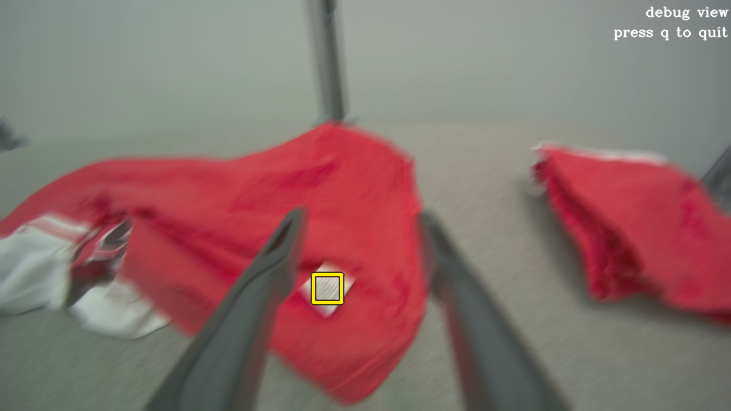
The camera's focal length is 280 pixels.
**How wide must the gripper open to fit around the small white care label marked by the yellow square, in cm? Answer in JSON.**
{"answer_cm": 2.5}

